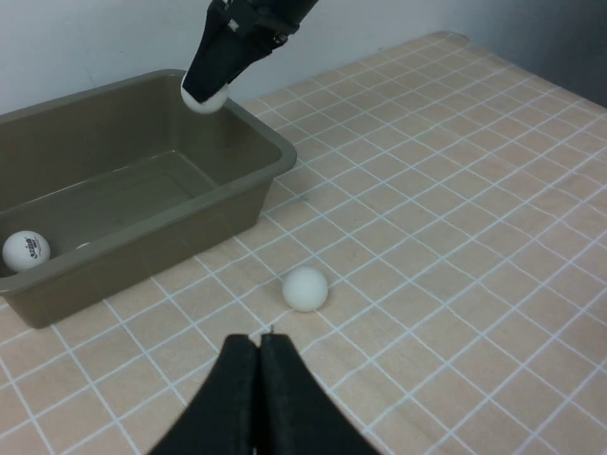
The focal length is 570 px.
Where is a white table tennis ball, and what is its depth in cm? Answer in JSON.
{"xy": [303, 285], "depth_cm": 49.6}
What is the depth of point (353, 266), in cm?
56.5
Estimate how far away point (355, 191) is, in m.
0.66
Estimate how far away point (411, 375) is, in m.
0.47
